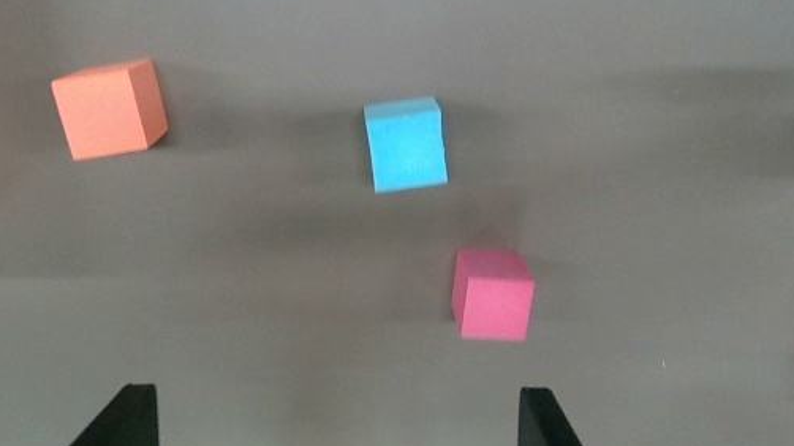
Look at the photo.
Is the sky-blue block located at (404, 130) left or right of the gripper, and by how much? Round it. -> 0.03 metres to the right
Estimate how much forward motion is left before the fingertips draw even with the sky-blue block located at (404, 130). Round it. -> 0.32 metres
